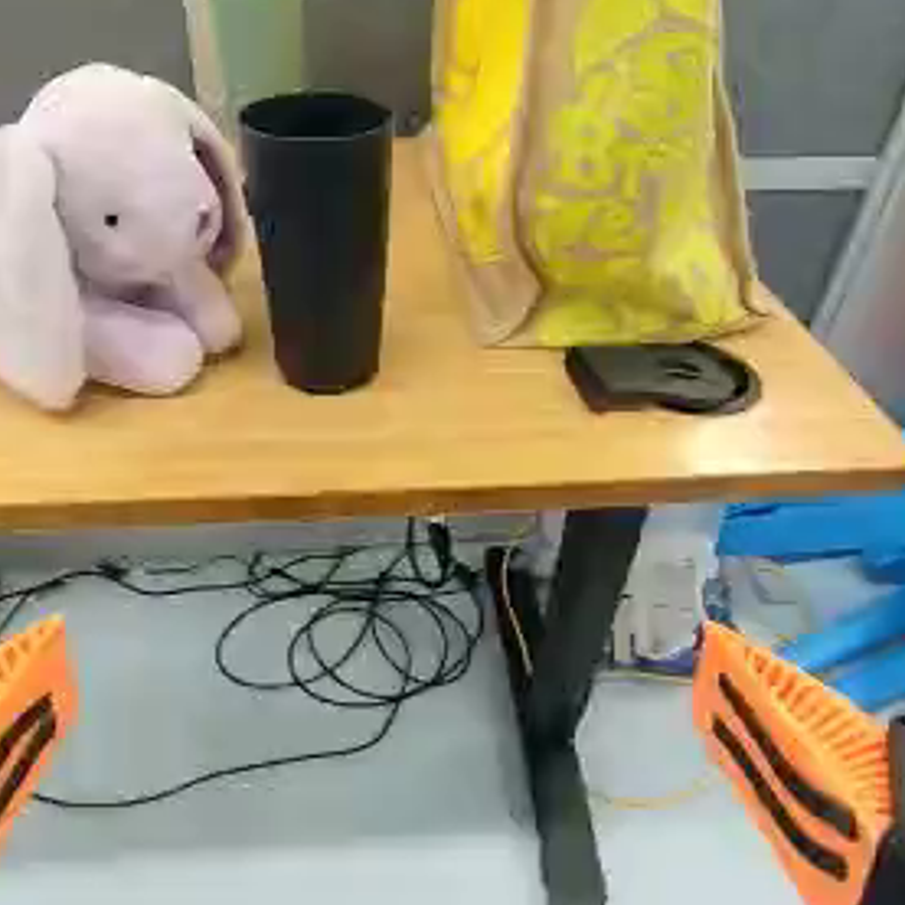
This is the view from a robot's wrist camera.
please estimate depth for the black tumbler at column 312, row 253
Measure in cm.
I'd estimate 44.4 centimetres.
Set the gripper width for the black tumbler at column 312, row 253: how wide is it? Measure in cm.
My estimate is 7.4 centimetres.
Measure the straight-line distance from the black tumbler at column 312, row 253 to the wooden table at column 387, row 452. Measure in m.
0.123 metres or so.
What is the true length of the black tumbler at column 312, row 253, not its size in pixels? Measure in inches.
Maybe 7.1 inches.
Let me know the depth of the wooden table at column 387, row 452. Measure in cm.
46.9 centimetres.
